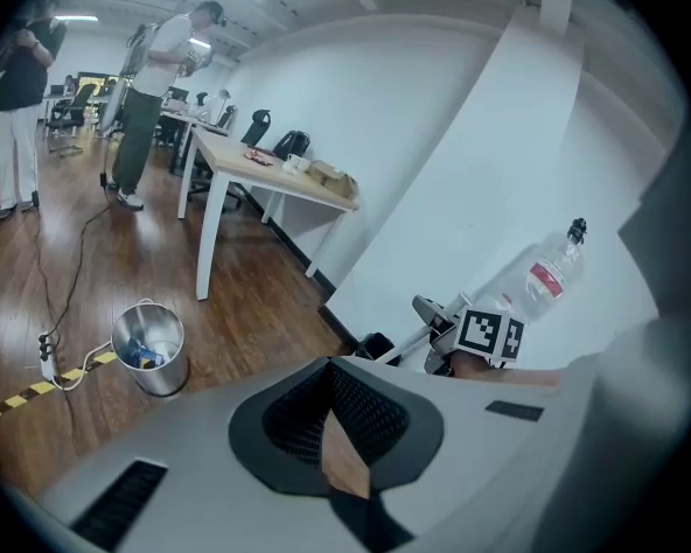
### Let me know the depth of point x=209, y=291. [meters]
Approximately 0.878 m

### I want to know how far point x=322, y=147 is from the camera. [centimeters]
Approximately 134.4 cm

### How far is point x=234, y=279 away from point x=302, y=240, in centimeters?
Approximately 76.0 cm

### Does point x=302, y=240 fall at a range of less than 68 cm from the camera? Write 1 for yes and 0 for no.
0

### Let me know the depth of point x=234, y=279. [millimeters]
Approximately 1054 mm

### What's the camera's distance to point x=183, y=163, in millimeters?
Approximately 1739 mm

